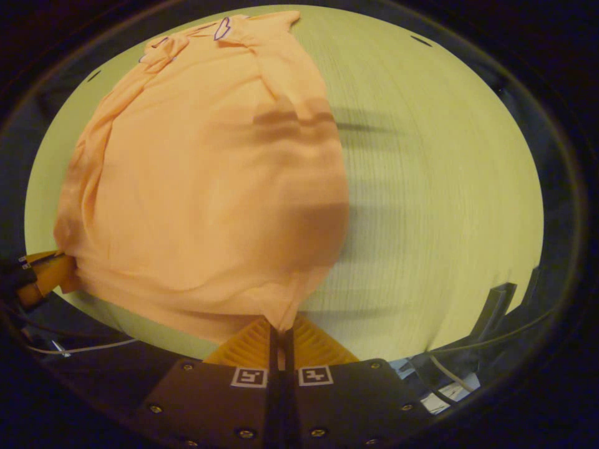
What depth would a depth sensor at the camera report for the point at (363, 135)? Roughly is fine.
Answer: 12 cm
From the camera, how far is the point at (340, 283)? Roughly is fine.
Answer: 12 cm
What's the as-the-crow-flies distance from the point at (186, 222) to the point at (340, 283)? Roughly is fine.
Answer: 11 cm
